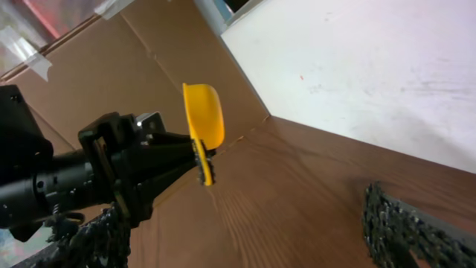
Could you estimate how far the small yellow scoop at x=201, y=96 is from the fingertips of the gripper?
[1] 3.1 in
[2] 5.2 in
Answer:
2
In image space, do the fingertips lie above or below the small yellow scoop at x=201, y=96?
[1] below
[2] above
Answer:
1
